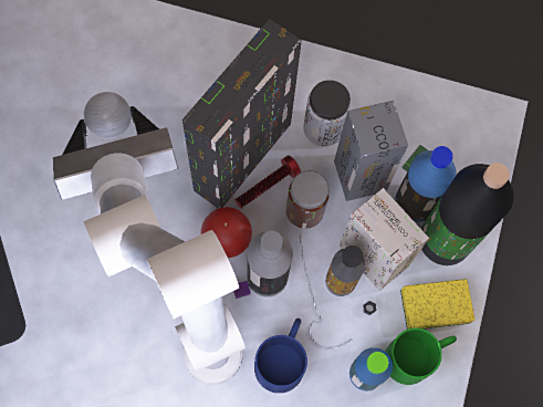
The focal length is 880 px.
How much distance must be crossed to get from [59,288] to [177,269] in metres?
0.56

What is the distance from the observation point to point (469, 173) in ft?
3.92

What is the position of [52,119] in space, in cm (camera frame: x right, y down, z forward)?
(-36.7, -14.0, 147.8)

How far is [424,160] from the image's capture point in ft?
4.22

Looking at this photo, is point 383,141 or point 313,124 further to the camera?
point 313,124

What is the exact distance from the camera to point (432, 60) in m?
2.22

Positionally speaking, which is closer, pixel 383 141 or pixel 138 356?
pixel 383 141

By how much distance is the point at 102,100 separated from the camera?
1.23 meters

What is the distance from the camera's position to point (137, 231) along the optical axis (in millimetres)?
961

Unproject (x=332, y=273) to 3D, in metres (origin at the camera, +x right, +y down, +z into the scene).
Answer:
(0.091, 0.105, 1.315)

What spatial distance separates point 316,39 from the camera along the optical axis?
2227mm

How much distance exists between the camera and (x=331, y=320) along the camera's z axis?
4.544 feet

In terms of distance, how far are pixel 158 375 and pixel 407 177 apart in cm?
48.7

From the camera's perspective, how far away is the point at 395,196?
1.45 meters

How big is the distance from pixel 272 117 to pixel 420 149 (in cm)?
28.6

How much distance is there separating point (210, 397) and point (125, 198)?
44.7 cm
